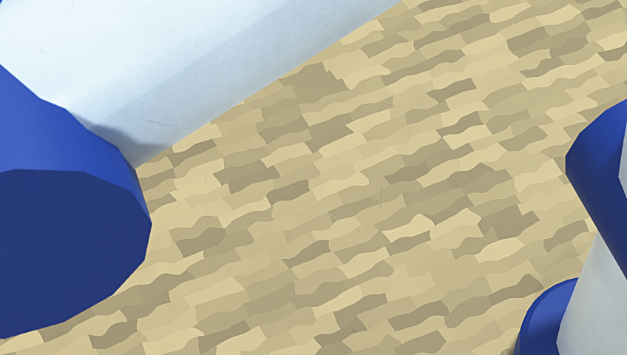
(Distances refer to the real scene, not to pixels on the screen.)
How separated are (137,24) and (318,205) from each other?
0.482m

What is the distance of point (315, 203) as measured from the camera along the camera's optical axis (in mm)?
763

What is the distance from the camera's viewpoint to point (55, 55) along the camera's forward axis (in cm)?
28.8

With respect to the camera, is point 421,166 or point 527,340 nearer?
point 527,340

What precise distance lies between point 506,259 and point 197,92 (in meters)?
0.476

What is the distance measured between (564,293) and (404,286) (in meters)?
0.102

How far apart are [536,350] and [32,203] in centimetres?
43.9

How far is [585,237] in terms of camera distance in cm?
75.0

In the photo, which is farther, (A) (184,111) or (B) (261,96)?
(B) (261,96)

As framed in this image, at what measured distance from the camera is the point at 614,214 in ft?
1.733

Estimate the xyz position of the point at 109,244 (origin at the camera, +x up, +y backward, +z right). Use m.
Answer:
(-0.018, -0.307, -0.055)

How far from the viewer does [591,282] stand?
23.24 inches

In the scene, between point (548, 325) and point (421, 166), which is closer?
point (548, 325)

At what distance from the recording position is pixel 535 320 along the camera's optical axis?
674 mm

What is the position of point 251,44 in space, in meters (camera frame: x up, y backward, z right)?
(0.034, -0.292, -0.016)

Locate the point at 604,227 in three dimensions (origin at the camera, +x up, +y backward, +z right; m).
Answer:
(-0.024, -0.539, 0.137)

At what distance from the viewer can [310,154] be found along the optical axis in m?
0.787

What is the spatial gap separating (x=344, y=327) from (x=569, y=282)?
0.459ft

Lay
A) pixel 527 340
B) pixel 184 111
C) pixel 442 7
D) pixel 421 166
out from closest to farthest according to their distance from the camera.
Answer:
pixel 184 111 < pixel 527 340 < pixel 421 166 < pixel 442 7

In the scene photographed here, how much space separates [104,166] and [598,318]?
1.239ft

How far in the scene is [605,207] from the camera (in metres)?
0.533

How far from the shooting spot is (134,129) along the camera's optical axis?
298 millimetres

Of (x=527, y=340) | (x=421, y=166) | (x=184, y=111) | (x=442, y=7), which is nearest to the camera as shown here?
(x=184, y=111)
